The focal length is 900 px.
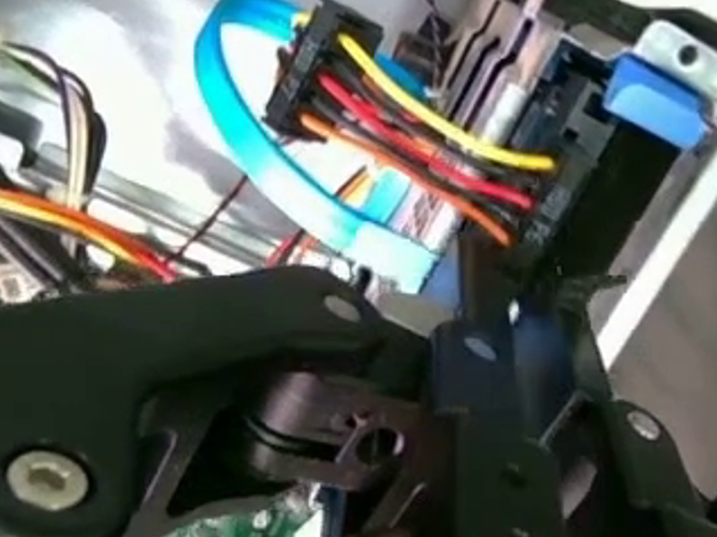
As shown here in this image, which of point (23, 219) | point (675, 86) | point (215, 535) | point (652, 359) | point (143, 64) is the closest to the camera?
point (675, 86)

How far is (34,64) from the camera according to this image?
0.269 m

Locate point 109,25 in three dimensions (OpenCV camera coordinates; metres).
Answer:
(-0.080, -0.078, 0.306)

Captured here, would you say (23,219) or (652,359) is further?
(652,359)

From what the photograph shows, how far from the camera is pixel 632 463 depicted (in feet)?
0.354

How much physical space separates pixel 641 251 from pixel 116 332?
0.107 m

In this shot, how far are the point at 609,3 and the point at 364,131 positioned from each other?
4.9cm

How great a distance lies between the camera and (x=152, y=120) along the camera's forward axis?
0.317m

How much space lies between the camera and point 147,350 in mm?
90

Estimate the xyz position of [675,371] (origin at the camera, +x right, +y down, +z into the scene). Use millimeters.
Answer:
(98, 31, 266)

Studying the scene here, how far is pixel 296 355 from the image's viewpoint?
4.11 inches

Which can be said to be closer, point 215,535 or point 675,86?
point 675,86

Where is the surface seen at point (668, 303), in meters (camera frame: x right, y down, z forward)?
(0.103, 0.011, 0.289)

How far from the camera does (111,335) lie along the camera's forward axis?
9.0cm

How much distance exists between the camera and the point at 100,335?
0.089 m

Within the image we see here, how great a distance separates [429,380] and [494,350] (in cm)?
1.4

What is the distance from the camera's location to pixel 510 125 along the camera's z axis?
163 mm

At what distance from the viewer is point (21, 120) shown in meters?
0.315

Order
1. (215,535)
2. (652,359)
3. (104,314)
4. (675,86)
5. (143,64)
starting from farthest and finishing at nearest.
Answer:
1. (215,535)
2. (143,64)
3. (652,359)
4. (675,86)
5. (104,314)

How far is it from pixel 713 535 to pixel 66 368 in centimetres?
6.9

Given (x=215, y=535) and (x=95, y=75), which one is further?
(x=215, y=535)

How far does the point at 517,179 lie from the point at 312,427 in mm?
67

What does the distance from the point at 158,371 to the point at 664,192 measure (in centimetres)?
10.7
